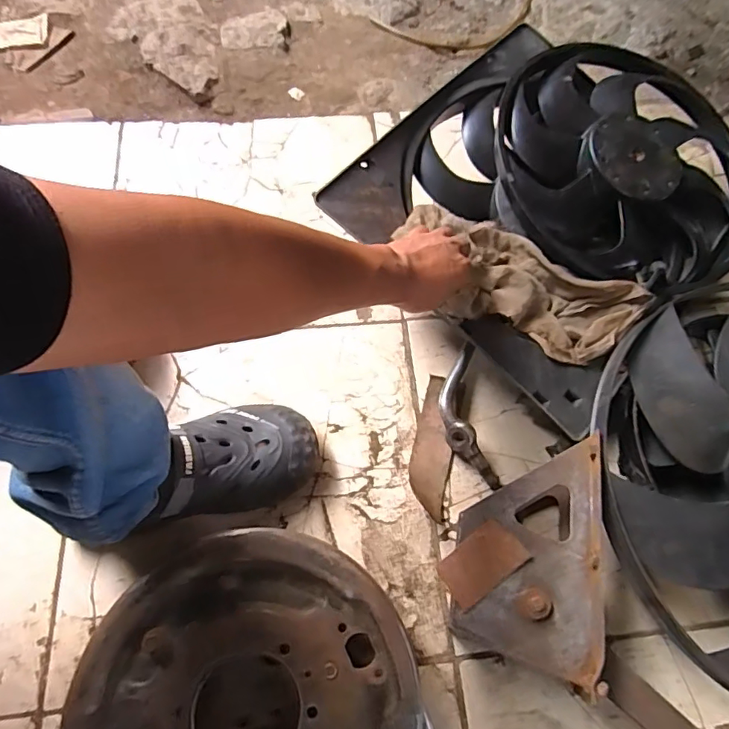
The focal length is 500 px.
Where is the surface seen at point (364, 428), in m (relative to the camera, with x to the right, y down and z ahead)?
(0.000, 0.078, 0.612)

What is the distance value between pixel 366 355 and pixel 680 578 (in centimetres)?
41.3

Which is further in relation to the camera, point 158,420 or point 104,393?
point 158,420

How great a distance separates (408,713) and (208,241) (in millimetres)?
427

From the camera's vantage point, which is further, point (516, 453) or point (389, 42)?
point (389, 42)

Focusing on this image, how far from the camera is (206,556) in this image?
1.554 feet

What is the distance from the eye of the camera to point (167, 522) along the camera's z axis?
0.544 meters

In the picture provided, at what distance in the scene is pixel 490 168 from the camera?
688 mm

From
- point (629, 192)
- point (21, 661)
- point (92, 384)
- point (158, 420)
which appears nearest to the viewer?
point (92, 384)

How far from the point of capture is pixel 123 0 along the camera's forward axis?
88.6cm

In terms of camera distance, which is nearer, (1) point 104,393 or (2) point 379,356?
(1) point 104,393

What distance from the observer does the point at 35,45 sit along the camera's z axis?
835mm

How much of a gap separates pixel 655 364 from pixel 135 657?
0.595 m

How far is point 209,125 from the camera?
800 mm

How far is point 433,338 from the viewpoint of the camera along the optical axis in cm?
65.9

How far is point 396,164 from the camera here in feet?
2.028

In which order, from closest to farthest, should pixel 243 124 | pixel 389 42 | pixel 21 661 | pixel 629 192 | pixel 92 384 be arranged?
1. pixel 92 384
2. pixel 21 661
3. pixel 629 192
4. pixel 243 124
5. pixel 389 42

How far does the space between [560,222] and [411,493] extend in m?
0.379

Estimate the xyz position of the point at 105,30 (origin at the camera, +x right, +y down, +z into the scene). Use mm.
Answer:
(-420, -542, 839)

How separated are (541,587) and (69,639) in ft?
1.532

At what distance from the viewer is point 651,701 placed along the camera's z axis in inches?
17.23

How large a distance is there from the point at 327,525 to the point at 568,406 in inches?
12.17

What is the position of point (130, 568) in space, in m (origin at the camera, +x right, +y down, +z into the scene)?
(-0.246, 0.216, 0.533)
